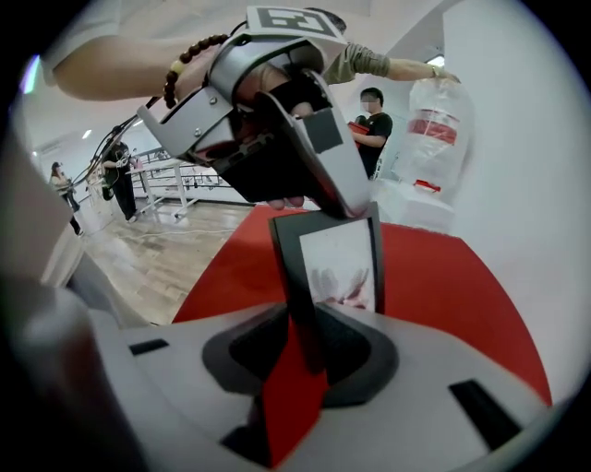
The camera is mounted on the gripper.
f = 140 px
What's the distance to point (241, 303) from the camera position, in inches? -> 6.5 inches.
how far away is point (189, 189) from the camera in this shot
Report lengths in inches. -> 84.0 inches.
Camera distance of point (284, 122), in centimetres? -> 9.0 centimetres.
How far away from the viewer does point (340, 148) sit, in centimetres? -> 9.5 centimetres.
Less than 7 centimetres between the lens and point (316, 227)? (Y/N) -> N.
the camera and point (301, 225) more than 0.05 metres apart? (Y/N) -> Y.
